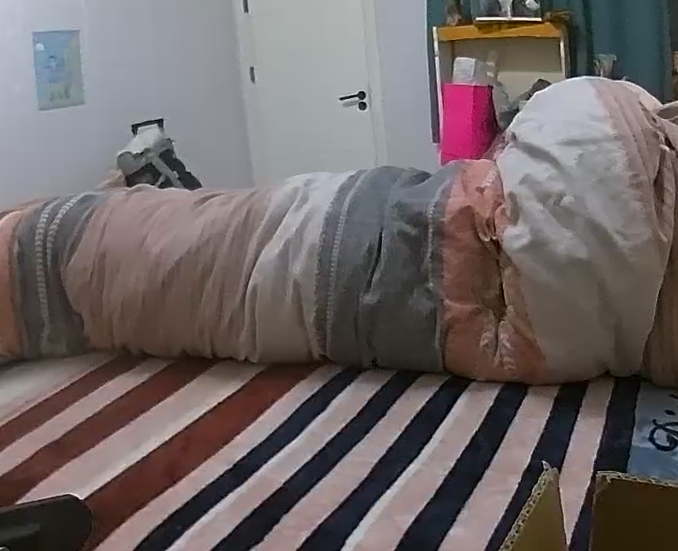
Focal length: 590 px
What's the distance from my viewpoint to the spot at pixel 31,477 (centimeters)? 56.6 centimeters or so.
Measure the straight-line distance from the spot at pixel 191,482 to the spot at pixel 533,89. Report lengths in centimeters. They're about 268.3 centimeters apart.
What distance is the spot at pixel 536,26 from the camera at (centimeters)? 250.7 centimeters or so.
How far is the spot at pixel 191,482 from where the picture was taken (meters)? The depth is 0.532 meters.
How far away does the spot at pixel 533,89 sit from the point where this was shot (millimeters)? It's roughly 2708 millimeters from the lens.
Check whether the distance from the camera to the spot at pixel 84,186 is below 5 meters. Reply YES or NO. YES
